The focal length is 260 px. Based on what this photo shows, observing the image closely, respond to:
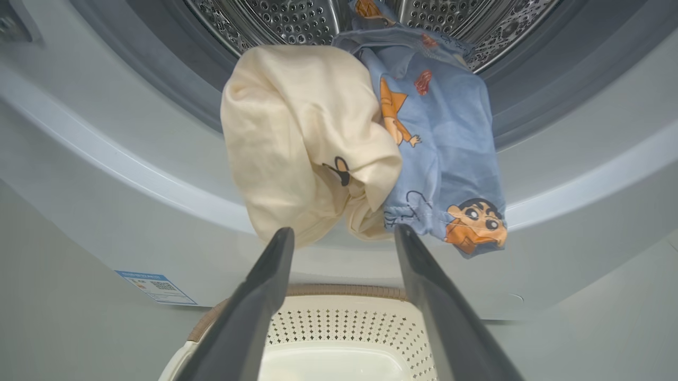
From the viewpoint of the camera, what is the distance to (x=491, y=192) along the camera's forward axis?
117 millimetres

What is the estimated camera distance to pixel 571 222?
16.7 cm

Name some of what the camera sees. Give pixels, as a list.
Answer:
- steel drum (275, 19)
